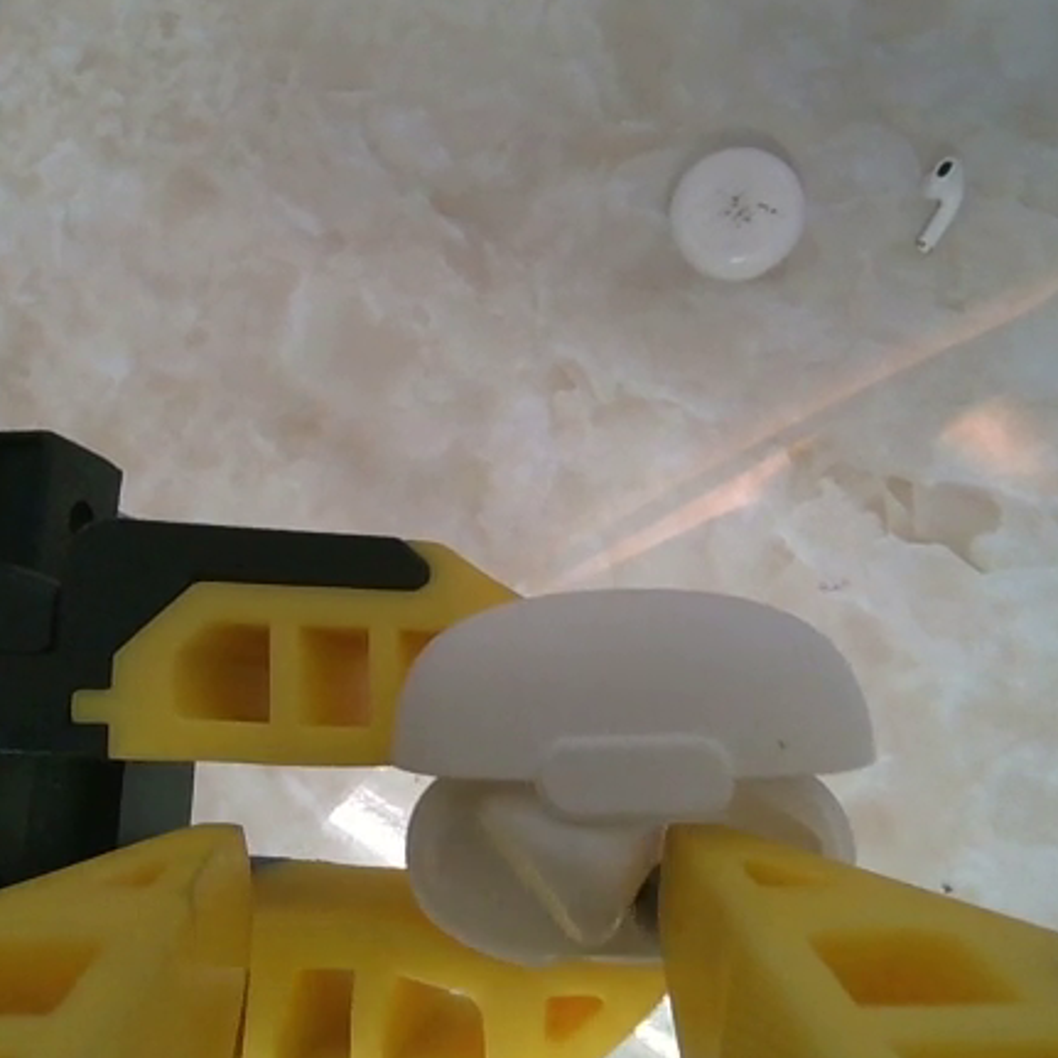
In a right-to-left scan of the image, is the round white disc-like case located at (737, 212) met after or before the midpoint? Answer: Before
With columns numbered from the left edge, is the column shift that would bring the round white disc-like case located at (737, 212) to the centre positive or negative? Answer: Negative
